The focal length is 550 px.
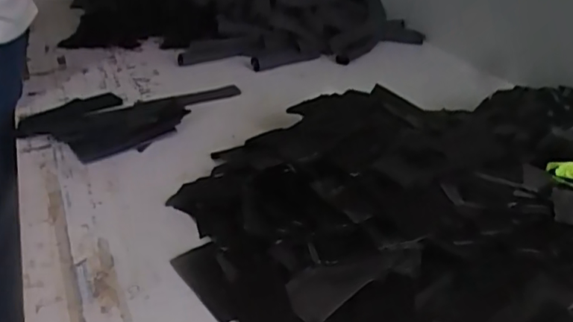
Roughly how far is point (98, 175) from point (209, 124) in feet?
0.66

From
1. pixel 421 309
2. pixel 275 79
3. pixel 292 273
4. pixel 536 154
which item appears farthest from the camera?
pixel 275 79

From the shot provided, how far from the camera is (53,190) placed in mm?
766

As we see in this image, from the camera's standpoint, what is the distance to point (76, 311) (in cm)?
54.5

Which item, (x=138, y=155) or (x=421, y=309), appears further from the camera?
(x=138, y=155)

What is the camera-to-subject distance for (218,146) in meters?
0.87

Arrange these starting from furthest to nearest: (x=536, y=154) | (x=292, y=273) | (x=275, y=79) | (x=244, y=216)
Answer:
(x=275, y=79) > (x=536, y=154) > (x=244, y=216) > (x=292, y=273)

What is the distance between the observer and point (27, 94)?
1.10 m

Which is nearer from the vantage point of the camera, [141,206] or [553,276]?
[553,276]

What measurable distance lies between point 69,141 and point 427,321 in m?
0.64

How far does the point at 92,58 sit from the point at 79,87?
0.652 ft

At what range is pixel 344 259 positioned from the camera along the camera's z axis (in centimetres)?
53.9

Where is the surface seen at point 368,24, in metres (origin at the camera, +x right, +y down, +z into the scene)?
(0.183, -0.303, 1.219)

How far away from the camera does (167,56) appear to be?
1300mm

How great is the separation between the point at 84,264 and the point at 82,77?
2.250 feet

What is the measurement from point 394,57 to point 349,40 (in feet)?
0.35

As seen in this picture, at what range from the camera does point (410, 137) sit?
0.65 metres

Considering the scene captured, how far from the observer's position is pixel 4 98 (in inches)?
36.63

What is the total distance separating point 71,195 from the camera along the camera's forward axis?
0.73m

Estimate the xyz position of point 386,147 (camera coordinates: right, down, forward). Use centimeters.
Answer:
(11.7, -1.5, 64.6)

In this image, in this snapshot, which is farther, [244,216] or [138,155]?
[138,155]

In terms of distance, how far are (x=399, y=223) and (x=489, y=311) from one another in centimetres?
11.7

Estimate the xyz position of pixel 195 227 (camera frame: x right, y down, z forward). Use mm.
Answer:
(-111, 81, 666)
